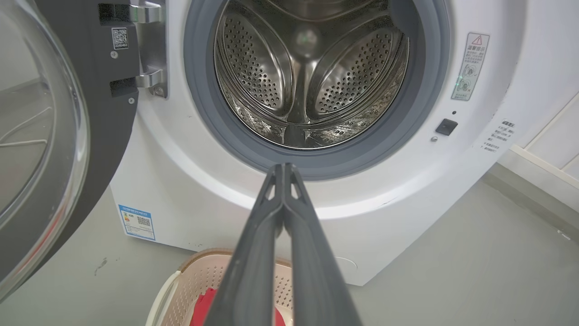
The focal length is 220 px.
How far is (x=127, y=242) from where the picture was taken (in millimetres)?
538

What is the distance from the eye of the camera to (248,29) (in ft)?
2.038

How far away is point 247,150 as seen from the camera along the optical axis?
0.376 meters

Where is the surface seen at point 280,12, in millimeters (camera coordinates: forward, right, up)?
(575, -20, 378)

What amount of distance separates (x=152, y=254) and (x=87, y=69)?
475 mm

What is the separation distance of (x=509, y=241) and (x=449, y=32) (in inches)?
44.63

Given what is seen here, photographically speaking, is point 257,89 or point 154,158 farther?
point 257,89

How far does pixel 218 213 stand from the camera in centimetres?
44.1

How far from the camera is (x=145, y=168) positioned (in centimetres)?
38.7

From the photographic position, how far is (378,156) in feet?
1.181

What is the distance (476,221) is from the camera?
3.179 feet

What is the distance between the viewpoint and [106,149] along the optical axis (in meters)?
0.268

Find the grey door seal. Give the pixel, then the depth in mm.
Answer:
[316, 163], 402 mm

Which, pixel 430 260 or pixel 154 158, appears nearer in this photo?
pixel 154 158

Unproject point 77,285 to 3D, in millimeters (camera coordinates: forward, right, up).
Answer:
(449, -445, -271)

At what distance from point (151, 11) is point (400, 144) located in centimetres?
37.4

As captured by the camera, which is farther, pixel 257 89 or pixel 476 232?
pixel 476 232
